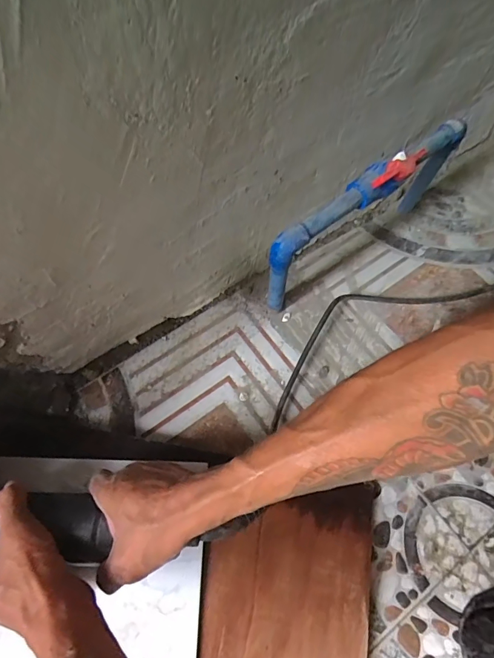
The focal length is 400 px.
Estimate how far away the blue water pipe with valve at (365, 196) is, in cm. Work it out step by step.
Edges: (268, 279), (467, 127)
Real size ≈ 29.1 cm
Size in the image = √((467 - 268)² + (279 - 127)²) = 250 px
Depth = focal length · real size / size in the image = 400 · 29.1 / 250 = 46.6 cm
